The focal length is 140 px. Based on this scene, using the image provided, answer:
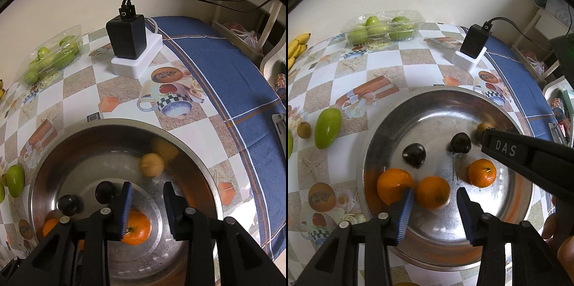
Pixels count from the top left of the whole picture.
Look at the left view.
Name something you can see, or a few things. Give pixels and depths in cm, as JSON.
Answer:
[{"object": "black charger", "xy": [127, 36], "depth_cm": 13.1}, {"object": "blurred brown kiwi", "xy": [151, 167], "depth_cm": 13.7}, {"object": "steel bowl", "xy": [193, 154], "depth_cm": 12.0}]

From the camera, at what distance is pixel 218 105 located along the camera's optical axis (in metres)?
0.171

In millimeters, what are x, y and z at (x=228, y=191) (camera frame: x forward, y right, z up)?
(133, 105, -59)

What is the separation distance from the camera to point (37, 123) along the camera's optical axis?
18.8cm

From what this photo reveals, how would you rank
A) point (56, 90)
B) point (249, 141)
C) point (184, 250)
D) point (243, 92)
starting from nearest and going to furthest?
point (184, 250)
point (249, 141)
point (243, 92)
point (56, 90)

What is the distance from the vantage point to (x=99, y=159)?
157 millimetres

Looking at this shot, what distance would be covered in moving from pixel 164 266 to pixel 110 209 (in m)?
0.124

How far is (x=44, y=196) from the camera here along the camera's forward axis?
0.134m

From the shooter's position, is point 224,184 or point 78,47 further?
point 78,47

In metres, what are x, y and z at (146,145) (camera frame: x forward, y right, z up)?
(0.143, 0.004, -0.003)

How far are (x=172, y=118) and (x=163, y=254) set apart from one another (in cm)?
17.1

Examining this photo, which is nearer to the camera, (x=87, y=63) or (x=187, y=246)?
(x=187, y=246)

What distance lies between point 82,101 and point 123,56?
9.2cm

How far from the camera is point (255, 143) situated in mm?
148

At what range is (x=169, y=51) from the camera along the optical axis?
214mm

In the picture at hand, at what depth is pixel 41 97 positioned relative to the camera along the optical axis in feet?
0.677

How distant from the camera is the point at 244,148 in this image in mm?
148
